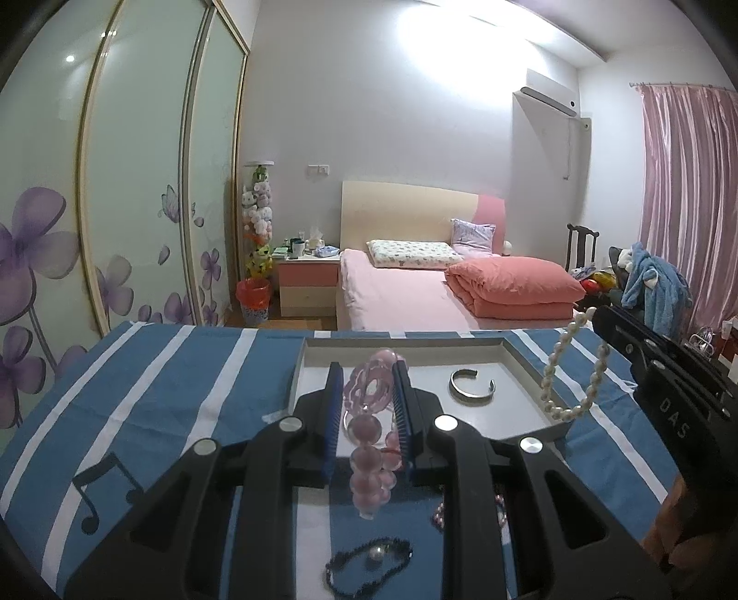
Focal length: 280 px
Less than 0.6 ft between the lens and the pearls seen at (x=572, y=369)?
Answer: no
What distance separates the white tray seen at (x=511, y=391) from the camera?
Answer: 1.1 ft
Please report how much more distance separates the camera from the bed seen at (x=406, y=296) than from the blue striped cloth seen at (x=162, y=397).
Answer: 4.0 ft
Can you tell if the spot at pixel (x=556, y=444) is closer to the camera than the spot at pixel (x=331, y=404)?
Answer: no
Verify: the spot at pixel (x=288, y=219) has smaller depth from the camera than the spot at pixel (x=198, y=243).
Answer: no
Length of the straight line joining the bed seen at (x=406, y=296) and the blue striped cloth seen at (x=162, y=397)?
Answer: 4.3 ft
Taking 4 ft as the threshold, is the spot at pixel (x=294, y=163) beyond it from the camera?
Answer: yes
